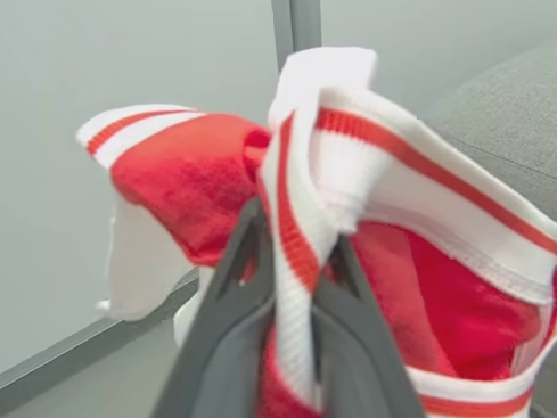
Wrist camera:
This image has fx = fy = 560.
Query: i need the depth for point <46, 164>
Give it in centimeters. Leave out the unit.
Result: 55.8
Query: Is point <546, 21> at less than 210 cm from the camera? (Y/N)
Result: Y
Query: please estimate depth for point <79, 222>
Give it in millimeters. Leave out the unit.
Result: 609
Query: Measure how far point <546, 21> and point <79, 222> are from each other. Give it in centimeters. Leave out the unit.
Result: 96.1
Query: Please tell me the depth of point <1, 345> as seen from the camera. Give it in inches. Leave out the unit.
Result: 24.0
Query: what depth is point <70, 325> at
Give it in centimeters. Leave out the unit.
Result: 65.6
